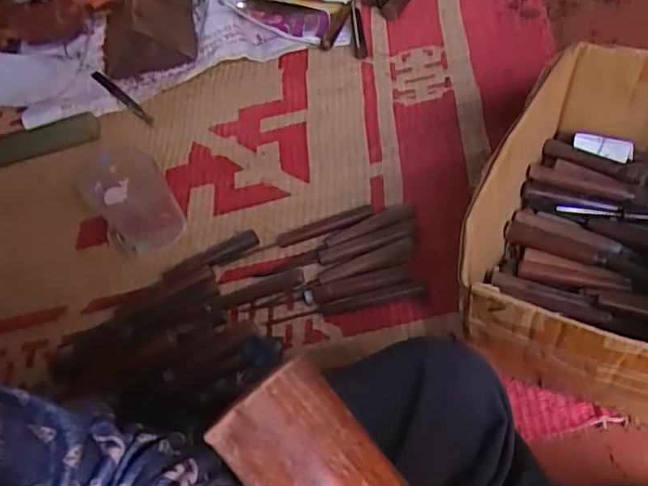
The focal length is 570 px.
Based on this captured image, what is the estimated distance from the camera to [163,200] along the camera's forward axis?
0.73m

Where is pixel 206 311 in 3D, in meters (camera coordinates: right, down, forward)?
(-0.126, 0.077, 0.652)

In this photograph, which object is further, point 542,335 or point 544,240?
point 544,240

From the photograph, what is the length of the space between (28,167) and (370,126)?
452 millimetres

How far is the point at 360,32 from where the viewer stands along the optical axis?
841 millimetres

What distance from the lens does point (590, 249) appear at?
56.0 centimetres

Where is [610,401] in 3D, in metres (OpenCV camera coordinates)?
(0.266, 0.148, 0.492)

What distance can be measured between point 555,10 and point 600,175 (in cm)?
36.0

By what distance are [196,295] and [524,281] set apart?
362 mm

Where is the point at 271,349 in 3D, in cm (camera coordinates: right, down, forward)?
(-5.5, 11.7, 63.4)

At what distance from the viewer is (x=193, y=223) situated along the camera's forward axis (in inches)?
28.86

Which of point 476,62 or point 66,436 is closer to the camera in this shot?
point 66,436

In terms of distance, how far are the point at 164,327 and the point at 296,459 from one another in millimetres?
602

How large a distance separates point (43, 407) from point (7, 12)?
0.80 m

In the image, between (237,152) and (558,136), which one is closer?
(558,136)

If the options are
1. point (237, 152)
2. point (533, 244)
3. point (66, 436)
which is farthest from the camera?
point (237, 152)

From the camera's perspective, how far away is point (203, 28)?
34.92 inches

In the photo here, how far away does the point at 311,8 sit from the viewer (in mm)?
878

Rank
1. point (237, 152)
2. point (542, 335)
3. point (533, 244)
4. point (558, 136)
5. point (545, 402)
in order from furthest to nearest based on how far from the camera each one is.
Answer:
point (237, 152), point (558, 136), point (533, 244), point (545, 402), point (542, 335)

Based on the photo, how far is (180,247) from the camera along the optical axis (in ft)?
2.34

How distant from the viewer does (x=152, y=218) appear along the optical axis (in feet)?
2.48

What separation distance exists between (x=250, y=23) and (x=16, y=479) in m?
0.74

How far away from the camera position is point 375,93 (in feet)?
2.61
